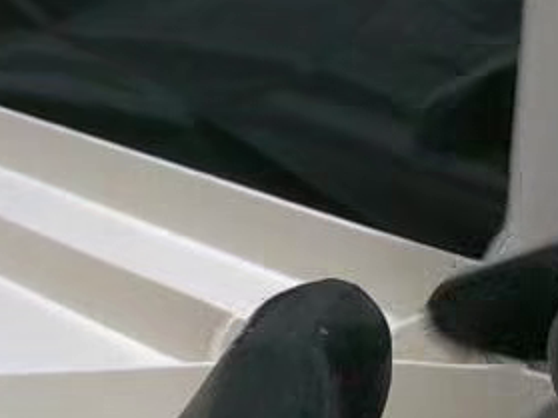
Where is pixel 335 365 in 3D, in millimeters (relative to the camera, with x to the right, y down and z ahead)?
(6, 16, 81)

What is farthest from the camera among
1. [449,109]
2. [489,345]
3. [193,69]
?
[193,69]

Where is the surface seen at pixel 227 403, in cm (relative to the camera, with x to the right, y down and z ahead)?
(-0.4, 1.6, 6.9)

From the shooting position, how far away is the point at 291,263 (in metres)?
0.249

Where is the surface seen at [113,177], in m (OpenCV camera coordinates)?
(-0.057, -0.011, 0.297)

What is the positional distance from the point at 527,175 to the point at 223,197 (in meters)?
0.124

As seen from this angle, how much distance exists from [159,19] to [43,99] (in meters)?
0.089

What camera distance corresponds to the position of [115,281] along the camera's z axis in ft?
0.817

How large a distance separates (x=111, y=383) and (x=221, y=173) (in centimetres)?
12.2

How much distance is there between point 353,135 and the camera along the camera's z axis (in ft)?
1.040

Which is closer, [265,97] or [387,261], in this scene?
[387,261]

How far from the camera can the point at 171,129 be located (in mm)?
341

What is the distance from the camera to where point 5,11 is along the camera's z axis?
0.463m

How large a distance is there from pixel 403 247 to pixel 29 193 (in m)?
0.161

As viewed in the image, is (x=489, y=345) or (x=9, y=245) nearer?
(x=489, y=345)

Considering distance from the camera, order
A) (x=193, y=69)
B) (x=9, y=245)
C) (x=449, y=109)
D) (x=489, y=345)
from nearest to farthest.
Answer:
(x=489, y=345), (x=449, y=109), (x=9, y=245), (x=193, y=69)

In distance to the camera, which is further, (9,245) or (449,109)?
(9,245)

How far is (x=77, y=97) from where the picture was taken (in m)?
0.373

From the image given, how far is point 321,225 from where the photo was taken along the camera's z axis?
0.238m

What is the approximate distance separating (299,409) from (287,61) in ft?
1.035

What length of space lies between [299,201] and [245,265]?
44mm

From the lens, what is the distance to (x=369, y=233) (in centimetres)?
22.6

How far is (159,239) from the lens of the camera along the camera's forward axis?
280 millimetres
